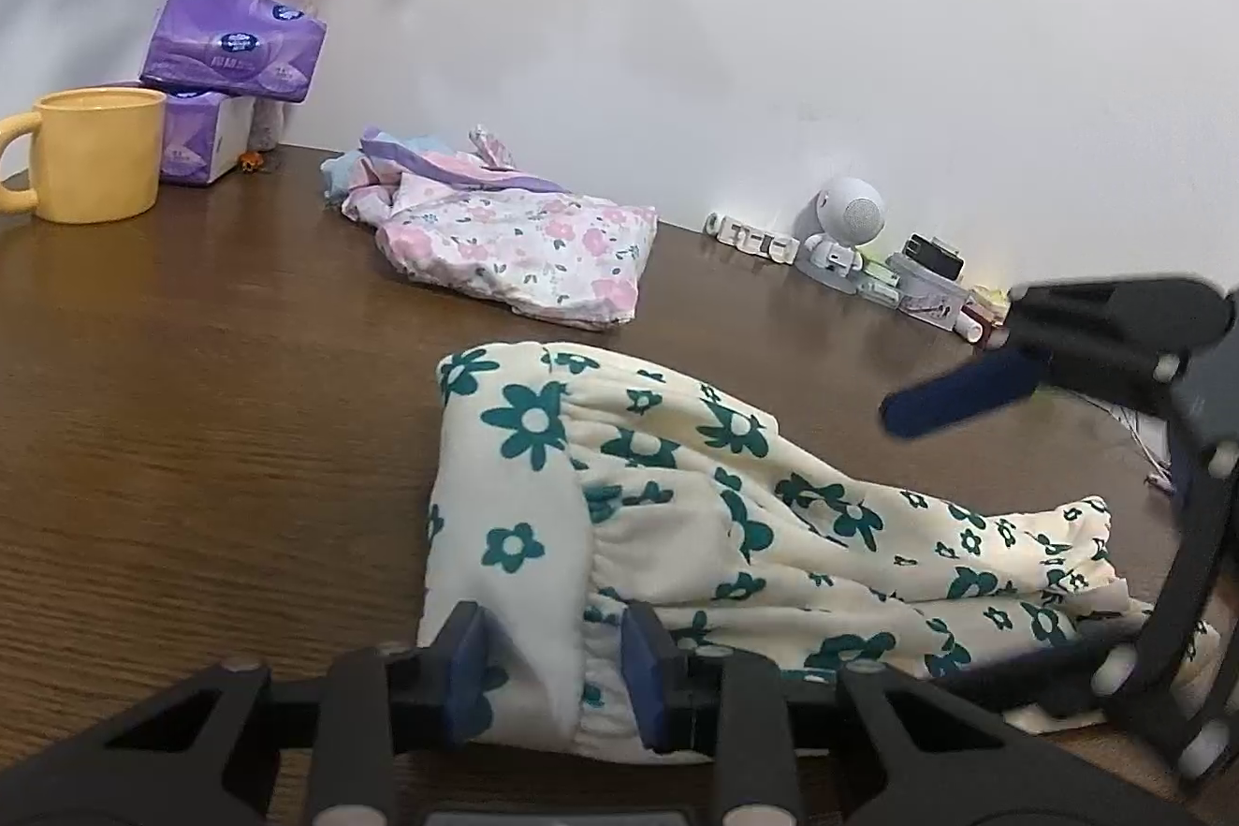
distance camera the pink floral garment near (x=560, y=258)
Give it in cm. 39.0 cm
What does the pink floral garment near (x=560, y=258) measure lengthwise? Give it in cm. 15.8 cm
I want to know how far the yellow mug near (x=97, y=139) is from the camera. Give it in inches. 12.6 in
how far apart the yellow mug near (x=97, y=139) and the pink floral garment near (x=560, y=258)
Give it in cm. 29.8 cm
